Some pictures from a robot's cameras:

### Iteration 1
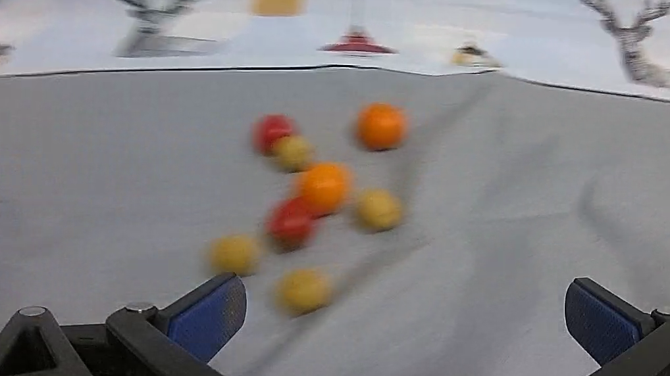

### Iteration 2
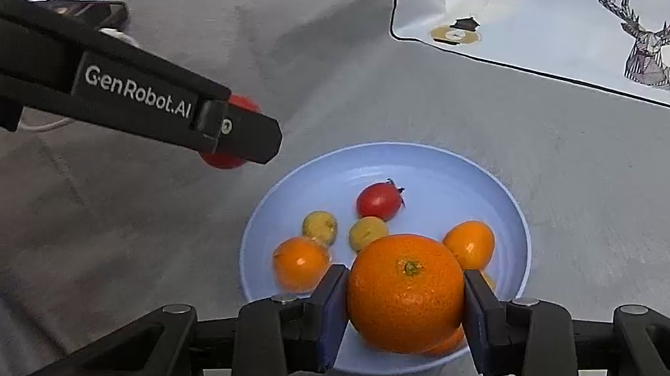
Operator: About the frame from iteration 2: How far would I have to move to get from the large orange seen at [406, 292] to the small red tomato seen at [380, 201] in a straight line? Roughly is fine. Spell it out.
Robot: two hundred thirty-four millimetres
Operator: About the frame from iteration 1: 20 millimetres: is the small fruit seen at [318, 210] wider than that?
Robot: yes
